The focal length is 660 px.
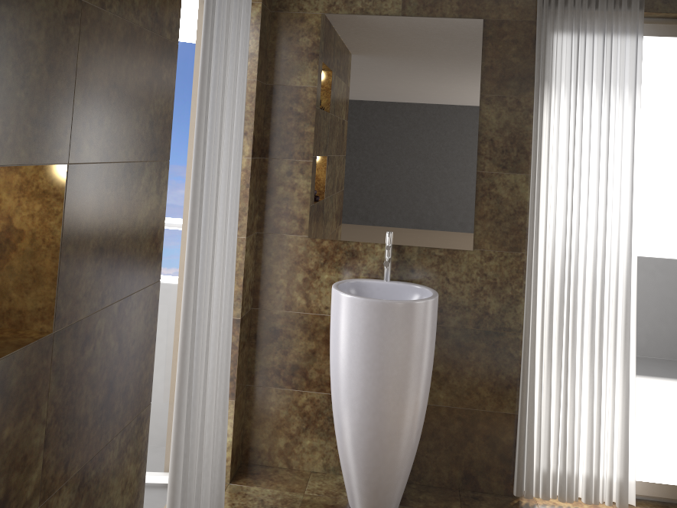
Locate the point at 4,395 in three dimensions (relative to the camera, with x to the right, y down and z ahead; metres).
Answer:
(-0.62, 0.26, 1.32)

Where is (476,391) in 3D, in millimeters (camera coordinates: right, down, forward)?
(626, 600, 3209)

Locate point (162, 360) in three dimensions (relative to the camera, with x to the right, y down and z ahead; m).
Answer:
(-0.78, 0.46, 3.10)

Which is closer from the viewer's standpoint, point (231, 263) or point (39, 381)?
point (39, 381)

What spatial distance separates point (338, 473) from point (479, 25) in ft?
7.13

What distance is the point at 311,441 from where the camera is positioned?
334cm

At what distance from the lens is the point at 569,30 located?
9.43 feet

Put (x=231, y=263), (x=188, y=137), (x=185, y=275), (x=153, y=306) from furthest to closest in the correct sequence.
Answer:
(x=188, y=137) > (x=231, y=263) > (x=185, y=275) > (x=153, y=306)

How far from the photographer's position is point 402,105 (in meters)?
3.04

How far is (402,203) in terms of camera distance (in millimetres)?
3112

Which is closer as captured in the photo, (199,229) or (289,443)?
(199,229)

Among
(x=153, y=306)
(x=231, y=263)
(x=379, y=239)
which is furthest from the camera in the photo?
(x=379, y=239)

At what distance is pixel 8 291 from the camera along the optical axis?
146 cm

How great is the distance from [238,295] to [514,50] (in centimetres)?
169

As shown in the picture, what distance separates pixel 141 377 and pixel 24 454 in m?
0.57

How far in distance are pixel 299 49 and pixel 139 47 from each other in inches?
59.3

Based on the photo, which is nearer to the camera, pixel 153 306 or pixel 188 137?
pixel 153 306

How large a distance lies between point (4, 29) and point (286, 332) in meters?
2.31

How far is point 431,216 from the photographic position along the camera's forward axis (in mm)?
3107

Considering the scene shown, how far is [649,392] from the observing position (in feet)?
15.8

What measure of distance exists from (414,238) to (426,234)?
59 millimetres

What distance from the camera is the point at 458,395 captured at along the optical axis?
3220 millimetres

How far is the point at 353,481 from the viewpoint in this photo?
9.77ft
